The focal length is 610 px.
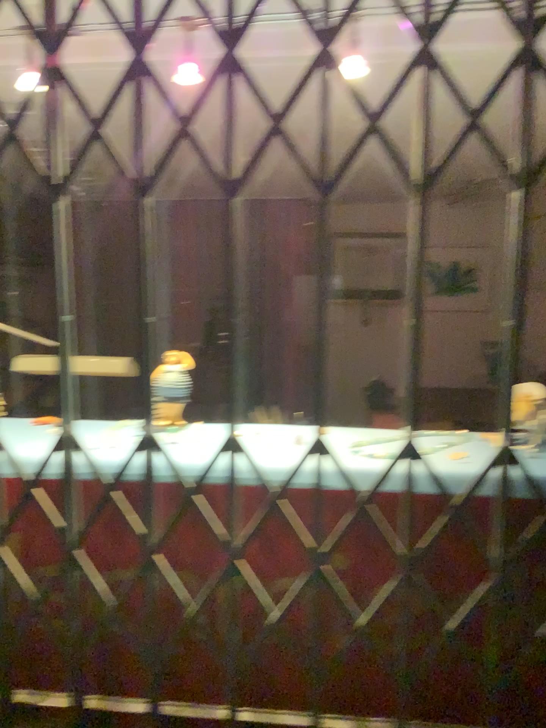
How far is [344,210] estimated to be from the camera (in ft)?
15.2

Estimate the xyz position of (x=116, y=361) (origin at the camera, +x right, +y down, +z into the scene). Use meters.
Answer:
(-1.13, 0.04, 4.40)

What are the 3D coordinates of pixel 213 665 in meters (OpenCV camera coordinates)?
(-0.11, 0.60, 1.18)

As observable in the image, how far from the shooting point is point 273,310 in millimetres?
4328

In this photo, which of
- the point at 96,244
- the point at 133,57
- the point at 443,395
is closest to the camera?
the point at 133,57

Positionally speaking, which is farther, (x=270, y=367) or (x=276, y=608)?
(x=270, y=367)

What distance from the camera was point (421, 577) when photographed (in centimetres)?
107

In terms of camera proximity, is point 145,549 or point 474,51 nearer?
point 145,549

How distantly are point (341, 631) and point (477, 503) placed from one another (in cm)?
35

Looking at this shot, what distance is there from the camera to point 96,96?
1.78 metres

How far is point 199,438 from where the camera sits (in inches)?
49.6

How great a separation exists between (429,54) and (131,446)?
1223 millimetres

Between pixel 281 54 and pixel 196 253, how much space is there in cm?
267

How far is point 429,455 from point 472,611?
0.93 feet

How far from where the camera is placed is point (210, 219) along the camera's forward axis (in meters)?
4.29

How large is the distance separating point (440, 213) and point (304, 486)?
384 centimetres

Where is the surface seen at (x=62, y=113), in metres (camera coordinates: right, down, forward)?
(-0.76, -0.88, 2.19)

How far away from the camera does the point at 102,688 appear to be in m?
1.23

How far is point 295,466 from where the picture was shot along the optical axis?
113cm

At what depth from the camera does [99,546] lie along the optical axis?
113 cm

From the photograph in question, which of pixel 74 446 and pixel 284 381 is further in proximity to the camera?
pixel 284 381

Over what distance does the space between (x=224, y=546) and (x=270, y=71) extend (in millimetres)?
1325

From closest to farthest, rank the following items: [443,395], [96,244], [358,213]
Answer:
[443,395] < [96,244] < [358,213]
